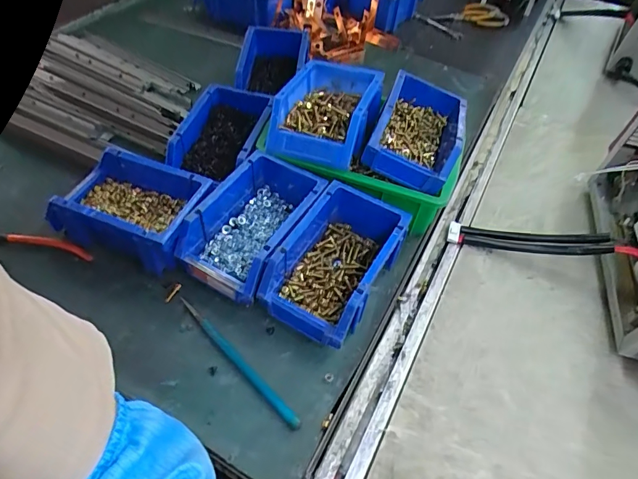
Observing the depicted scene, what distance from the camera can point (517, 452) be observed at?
1.353ft

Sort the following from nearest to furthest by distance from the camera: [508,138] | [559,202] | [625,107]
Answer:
1. [559,202]
2. [508,138]
3. [625,107]

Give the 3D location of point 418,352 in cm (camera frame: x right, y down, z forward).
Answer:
(10.7, 12.2, 46.4)

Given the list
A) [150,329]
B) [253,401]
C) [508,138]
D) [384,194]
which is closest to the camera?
[253,401]

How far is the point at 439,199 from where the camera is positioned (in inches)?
19.34

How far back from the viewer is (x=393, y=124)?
57.0cm

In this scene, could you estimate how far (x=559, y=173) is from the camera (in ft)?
2.139

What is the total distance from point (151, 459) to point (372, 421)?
0.737 ft

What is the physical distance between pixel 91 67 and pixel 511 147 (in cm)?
69.5

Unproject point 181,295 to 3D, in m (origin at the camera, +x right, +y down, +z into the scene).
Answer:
(-0.151, 0.062, 0.469)

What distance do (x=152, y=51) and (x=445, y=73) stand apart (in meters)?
0.613

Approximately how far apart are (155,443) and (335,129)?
384mm

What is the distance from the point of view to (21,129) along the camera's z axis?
594 mm

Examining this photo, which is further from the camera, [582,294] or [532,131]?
[532,131]

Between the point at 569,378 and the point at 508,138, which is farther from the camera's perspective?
the point at 508,138

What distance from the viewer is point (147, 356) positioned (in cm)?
42.8

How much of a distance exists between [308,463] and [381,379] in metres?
0.120

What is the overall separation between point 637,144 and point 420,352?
42.0 cm

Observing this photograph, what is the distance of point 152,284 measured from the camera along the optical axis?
0.479m

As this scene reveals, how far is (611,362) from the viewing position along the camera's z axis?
480 millimetres

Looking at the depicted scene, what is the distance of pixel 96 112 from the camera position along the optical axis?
25.16 inches

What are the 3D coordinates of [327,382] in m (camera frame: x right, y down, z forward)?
(0.008, 0.140, 0.419)

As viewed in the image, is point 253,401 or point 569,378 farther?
point 569,378
